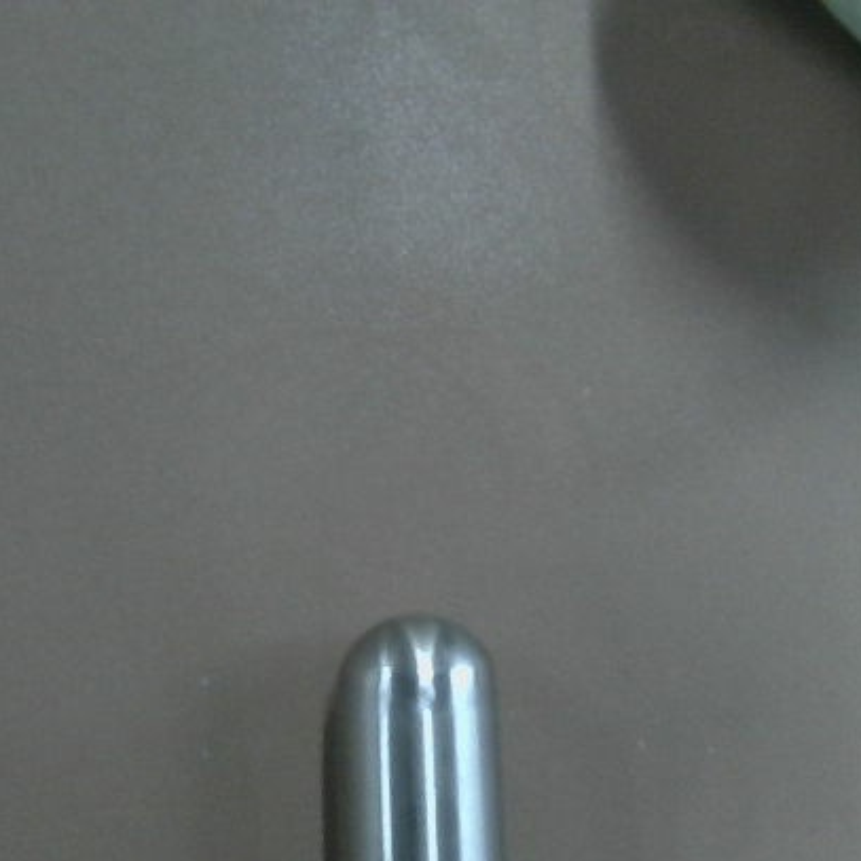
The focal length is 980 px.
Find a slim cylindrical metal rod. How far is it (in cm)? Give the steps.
Location: (411, 739)
Edges: (327, 820), (498, 815)
Span in pixels = √((498 - 327)² + (820 - 815)²) = 171 px
True span ≈ 2.7 cm
Distance from the camera = focal length × true span / span in pixels = 980 × 2.7 / 171 = 15.5 cm
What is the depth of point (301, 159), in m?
0.167
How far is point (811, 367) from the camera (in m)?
0.172
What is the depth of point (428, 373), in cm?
16.6
